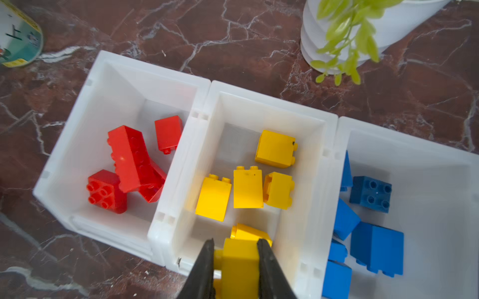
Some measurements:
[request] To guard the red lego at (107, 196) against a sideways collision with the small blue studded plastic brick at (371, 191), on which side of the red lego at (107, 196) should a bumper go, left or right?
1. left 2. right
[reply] 2
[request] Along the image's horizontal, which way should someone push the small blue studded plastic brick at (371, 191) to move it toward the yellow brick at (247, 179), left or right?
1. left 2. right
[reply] 1
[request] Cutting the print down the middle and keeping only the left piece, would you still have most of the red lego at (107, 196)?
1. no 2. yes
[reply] 2
